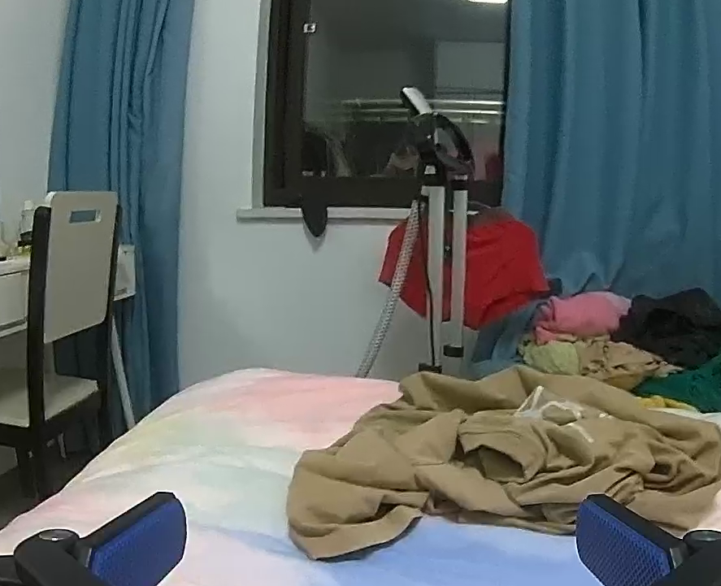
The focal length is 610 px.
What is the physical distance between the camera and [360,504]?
0.484 m

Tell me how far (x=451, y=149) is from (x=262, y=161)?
783 millimetres

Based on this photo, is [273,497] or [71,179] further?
[71,179]

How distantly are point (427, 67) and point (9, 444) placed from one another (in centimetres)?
164.4

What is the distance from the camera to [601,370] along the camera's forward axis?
1.355 metres

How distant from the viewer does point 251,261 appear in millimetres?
2003

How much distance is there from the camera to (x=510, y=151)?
1.606 metres

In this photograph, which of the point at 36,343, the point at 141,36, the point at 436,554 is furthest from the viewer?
the point at 141,36

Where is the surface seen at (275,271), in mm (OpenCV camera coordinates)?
(-280, -71, 1990)

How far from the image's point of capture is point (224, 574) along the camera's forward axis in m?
0.400

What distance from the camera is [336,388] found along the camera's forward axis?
783 millimetres

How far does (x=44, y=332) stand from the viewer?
51.20 inches

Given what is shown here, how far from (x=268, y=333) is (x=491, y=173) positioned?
2.917 feet

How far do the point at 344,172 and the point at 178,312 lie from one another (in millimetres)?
752

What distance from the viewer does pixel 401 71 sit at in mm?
1882

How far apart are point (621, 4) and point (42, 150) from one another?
1933 mm

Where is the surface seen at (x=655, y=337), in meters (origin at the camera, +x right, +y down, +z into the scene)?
(0.753, 0.102, 1.422)

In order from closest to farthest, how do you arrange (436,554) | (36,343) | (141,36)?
(436,554)
(36,343)
(141,36)

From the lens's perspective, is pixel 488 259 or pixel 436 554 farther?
pixel 488 259

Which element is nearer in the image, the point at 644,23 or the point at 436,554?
the point at 436,554

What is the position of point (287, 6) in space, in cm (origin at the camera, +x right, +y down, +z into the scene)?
(-25.2, -97.6, 189.5)

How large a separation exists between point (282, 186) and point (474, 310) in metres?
0.840

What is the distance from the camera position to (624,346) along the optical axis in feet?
4.616
